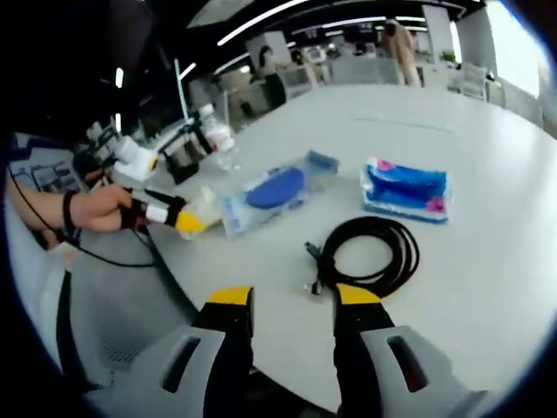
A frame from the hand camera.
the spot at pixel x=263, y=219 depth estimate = 27 centimetres
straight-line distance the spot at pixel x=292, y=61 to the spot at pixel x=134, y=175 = 294 centimetres
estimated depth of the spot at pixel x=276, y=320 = 17 centimetres
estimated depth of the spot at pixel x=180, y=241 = 31 centimetres
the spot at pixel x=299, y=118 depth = 59 centimetres
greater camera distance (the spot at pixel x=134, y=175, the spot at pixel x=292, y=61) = The spot at pixel x=292, y=61
